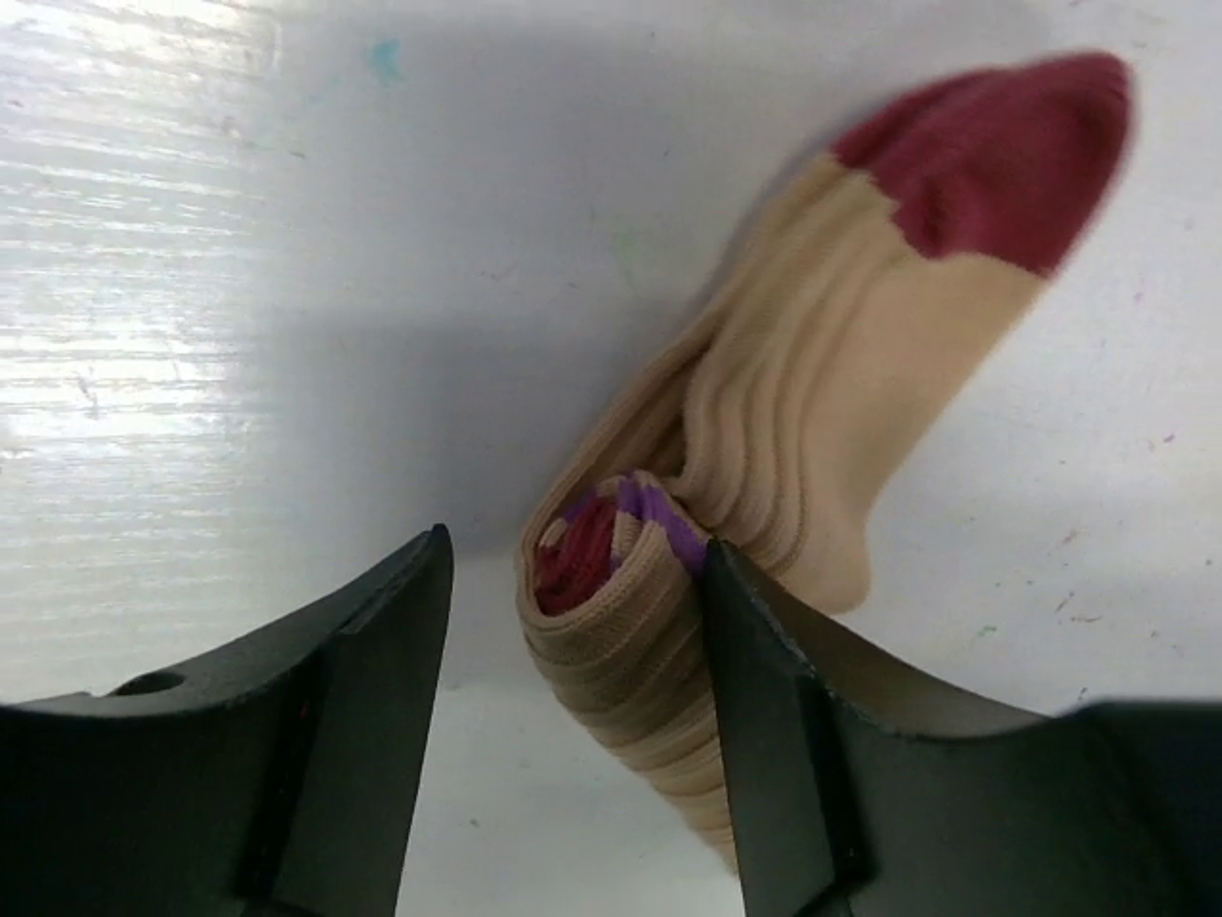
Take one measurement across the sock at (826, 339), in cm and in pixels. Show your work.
Physical span ~ 15.9 cm
Endpoints: (603, 744), (975, 71)
Span in the image = sqrt((975 - 603)**2 + (744 - 71)**2) = 769 px
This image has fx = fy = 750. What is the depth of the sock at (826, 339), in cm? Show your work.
Depth = focal length * physical span / span in the image = 750 * 15.9 / 769 = 15.5 cm
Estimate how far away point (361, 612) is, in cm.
10.0
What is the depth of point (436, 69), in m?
0.130
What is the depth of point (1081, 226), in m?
0.163
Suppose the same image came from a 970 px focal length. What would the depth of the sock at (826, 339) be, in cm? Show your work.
Depth = focal length * physical span / span in the image = 970 * 15.9 / 769 = 20.1 cm
